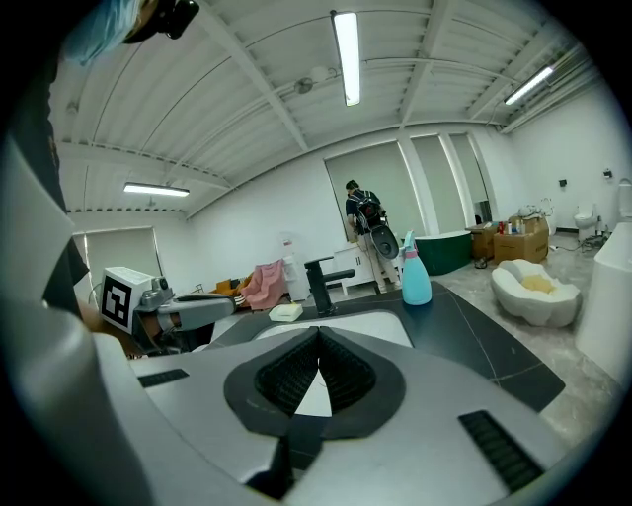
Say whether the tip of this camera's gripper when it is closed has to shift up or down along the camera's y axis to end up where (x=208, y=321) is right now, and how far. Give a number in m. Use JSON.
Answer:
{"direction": "down", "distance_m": 0.034}

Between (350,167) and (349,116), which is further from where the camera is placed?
(350,167)

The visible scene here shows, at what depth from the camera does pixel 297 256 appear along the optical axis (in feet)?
9.63

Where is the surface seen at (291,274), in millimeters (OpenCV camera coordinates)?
(-490, 379, 2664)

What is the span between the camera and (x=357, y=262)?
234.2cm

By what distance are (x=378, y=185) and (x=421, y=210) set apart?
3.215 ft

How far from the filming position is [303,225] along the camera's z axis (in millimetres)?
2876

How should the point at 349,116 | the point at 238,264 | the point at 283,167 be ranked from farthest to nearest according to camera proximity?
1. the point at 238,264
2. the point at 283,167
3. the point at 349,116

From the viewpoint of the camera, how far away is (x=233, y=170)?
8.420 feet

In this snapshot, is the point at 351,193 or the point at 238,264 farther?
the point at 238,264

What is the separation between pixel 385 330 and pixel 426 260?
7.752 feet

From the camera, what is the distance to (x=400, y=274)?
2226 millimetres

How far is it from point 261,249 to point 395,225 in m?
2.79

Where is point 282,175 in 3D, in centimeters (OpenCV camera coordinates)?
(-73.6, -159.8, 281.1)

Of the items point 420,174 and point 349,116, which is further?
point 420,174

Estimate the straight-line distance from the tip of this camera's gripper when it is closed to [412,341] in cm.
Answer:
28.6

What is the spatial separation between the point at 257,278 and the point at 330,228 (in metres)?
1.66

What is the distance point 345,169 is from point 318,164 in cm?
53.4

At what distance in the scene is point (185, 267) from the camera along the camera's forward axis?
3107 mm

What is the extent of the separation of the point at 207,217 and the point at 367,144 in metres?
4.06

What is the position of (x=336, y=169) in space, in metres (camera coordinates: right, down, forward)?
(0.345, -1.668, 2.728)

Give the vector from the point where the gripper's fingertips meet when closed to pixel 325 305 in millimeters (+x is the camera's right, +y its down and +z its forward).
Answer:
(29, 125, 384)

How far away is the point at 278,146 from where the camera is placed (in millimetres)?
2357

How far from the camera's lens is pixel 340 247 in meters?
2.83

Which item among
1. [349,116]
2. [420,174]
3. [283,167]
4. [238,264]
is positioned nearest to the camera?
[349,116]

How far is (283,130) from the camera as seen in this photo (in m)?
2.00

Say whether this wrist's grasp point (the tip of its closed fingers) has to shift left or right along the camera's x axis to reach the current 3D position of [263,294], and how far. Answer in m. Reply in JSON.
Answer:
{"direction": "left", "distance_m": 0.940}
